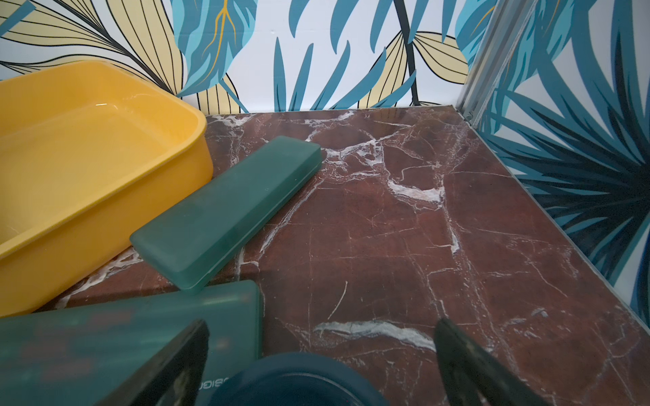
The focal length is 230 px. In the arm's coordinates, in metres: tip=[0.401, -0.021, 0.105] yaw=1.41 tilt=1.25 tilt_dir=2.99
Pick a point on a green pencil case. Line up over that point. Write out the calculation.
Green pencil case: at (115, 334)
Going straight down, the gripper lands at: (321, 377)
Error right in the image ≈ -0.142 m
Error up in the image ≈ 0.018 m
Image right, in the arm's axes = (cos(yaw), sin(yaw)) = (cos(1.41), sin(1.41)) = (0.160, 0.987)
Image up, in the arm's axes = (-sin(yaw), cos(yaw)) = (-0.987, 0.160)
Move = error right * image right + error up * image up = -0.142 * (0.160, 0.987) + 0.018 * (-0.987, 0.160) = (-0.040, -0.137) m
Target = tip + move = (0.401, -0.021) + (-0.040, -0.137) = (0.361, -0.158) m
Length of the move = sqrt((-0.040)^2 + (-0.137)^2) = 0.143 m
Lined up already (within 0.02 m)? 0.143 >= 0.02, so no
